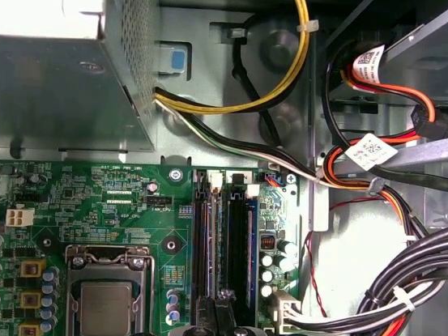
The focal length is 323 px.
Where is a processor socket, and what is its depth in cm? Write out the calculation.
Pixel: (107, 306)
Edge pixels: (78, 309), (131, 309)
Apparent span = 131 − 78 = 53 px
Actual span ≈ 3.1 cm
Distance from the camera = focal length × actual span / apparent span = 323 × 3.1 / 53 = 18.9 cm
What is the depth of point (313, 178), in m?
0.193
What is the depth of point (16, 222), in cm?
18.2
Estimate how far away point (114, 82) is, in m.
0.081
